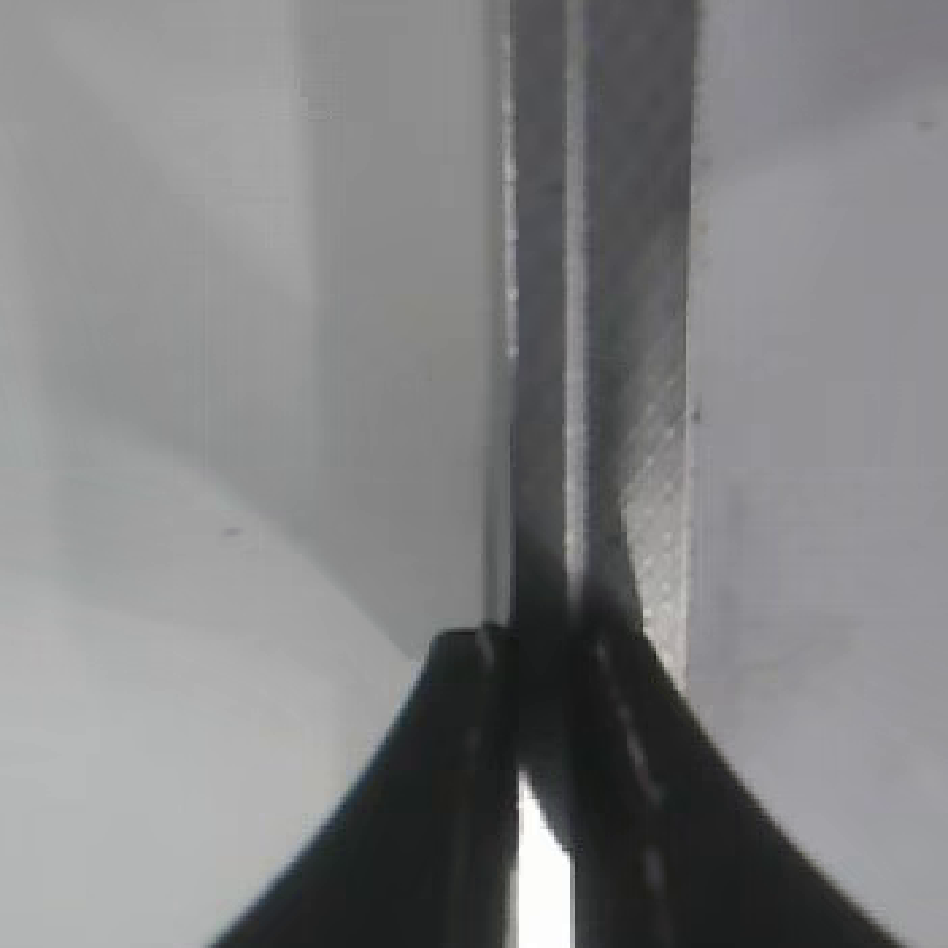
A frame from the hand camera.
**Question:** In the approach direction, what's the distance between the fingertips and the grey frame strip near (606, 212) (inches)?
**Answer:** about 0.9 inches

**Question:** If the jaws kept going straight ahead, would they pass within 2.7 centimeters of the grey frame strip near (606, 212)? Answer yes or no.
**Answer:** no

